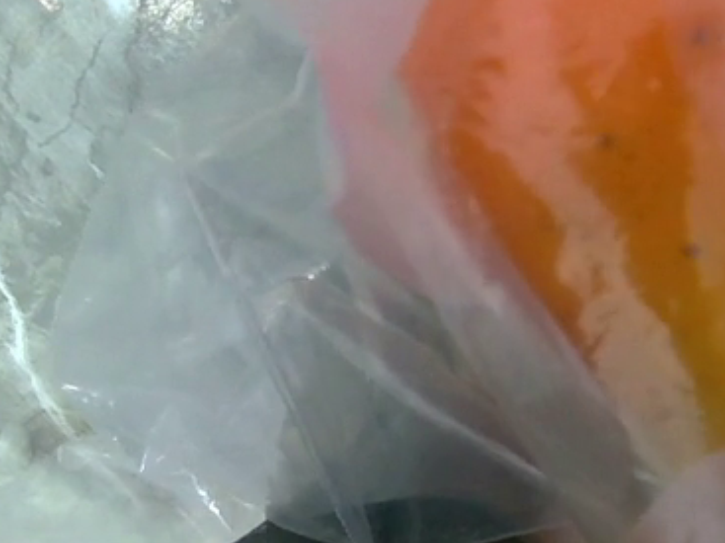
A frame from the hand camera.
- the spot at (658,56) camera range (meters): 0.114
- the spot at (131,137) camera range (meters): 0.125
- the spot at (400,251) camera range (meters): 0.131
